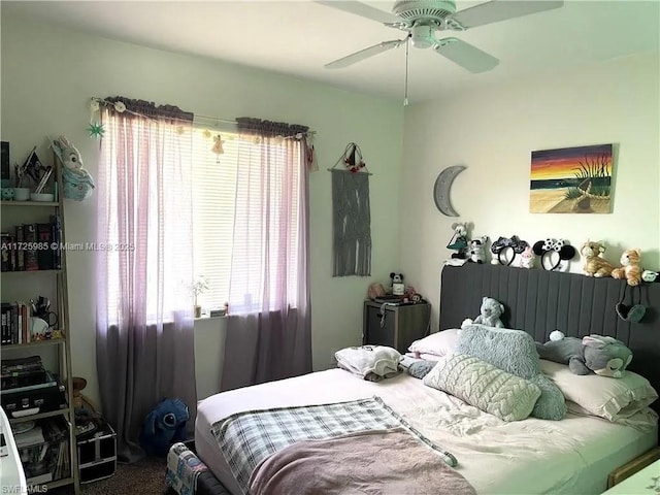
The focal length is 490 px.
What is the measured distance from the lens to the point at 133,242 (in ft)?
9.71

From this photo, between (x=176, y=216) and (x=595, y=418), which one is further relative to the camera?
(x=176, y=216)

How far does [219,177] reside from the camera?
3.35 meters

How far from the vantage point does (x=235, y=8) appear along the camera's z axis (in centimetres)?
238

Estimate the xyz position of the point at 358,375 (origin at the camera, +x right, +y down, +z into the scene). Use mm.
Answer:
(176, 798, 3023)

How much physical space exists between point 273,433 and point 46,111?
2154 millimetres

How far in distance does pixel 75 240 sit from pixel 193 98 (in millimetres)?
1161

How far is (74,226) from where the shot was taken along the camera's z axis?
2834 mm

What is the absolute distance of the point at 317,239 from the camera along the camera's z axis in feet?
12.5

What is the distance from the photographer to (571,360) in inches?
108

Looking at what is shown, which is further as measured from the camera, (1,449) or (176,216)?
(176,216)

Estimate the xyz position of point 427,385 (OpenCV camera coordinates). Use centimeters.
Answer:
(58, 82, 291)

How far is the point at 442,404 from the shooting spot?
2.64 metres

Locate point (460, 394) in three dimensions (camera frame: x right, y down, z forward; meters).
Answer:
(0.72, 0.81, 2.69)

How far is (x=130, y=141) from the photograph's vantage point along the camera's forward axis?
2936 millimetres

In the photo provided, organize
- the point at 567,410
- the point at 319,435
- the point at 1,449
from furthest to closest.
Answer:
1. the point at 567,410
2. the point at 319,435
3. the point at 1,449

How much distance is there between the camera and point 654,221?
282cm

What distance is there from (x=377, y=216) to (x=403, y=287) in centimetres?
66

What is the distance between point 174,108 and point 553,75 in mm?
2502

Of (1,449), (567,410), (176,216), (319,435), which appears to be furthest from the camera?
(176,216)

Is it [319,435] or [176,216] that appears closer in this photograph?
[319,435]

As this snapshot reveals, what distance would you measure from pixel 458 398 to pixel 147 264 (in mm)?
2018

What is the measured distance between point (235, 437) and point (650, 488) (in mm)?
1689
